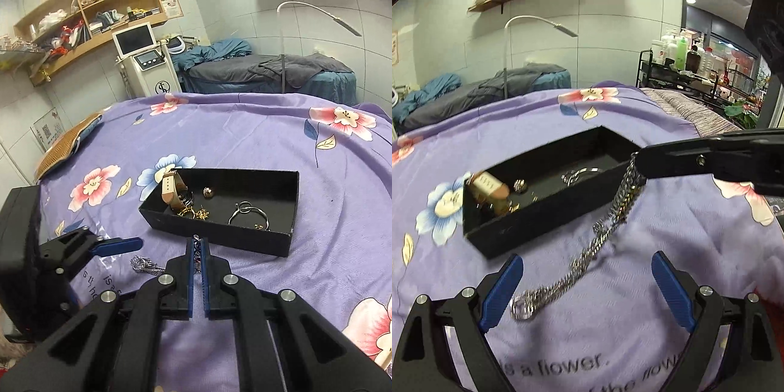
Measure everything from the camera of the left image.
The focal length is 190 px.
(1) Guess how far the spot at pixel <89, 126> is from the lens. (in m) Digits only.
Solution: 0.631
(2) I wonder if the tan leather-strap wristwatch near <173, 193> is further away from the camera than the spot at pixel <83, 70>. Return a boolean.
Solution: False
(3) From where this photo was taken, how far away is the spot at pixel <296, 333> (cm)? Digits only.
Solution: 4.4
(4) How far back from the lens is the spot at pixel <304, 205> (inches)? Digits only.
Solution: 8.1
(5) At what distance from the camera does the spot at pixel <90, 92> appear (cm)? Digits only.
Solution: 150.1
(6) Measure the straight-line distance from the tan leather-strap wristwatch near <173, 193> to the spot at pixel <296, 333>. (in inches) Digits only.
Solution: 8.1
